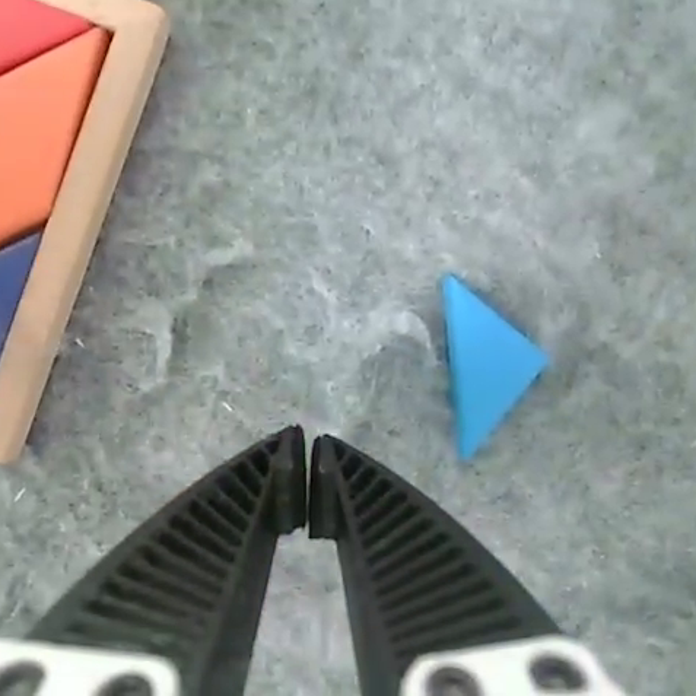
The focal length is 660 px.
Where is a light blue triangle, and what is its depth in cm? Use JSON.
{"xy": [488, 362], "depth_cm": 17.1}
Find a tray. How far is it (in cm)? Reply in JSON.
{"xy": [67, 275], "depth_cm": 16.5}
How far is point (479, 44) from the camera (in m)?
0.18
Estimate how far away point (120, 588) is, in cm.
8.7
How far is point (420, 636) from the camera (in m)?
0.08
